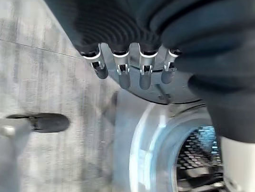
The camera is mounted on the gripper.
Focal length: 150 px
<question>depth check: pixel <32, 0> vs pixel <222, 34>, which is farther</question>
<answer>pixel <32, 0></answer>
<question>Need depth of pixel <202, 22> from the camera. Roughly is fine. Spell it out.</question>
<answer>five centimetres</answer>
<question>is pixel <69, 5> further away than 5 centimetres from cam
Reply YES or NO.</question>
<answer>YES</answer>
